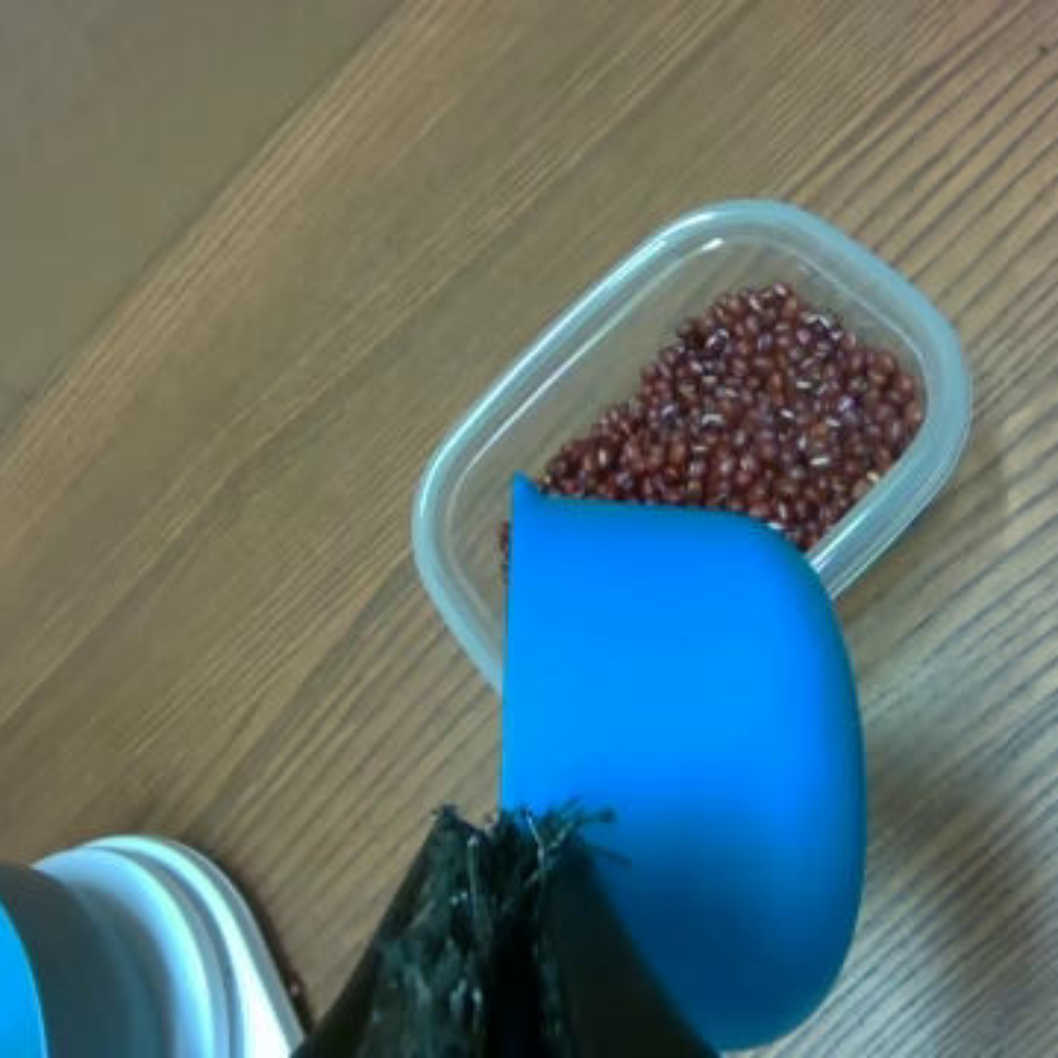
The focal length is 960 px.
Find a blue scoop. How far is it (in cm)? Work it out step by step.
Pixel: (677, 662)
Endpoints: (504, 764), (862, 764)
Size in the image = 862 - 504 = 358 px
Real size ≈ 4.3 cm
Depth = focal length * real size / size in the image = 960 * 4.3 / 358 = 11.5 cm
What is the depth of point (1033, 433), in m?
0.29
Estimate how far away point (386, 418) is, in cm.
41.1
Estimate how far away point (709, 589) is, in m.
0.12
